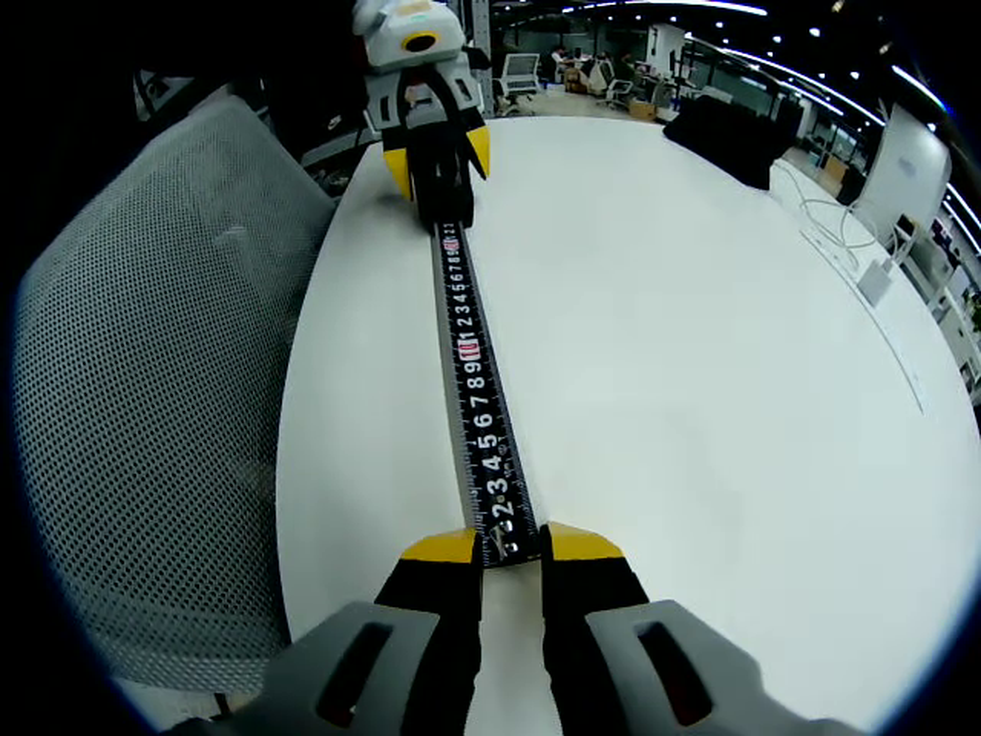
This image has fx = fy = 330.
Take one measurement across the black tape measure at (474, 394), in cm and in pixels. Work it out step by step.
Physical size: about 2.7 cm
Endpoints: (448, 401), (501, 388)
Size in the image = sqrt((501 - 448)^2 + (401 - 388)^2) = 55 px
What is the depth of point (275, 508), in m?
0.144
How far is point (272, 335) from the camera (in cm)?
19.9
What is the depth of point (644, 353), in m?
0.172
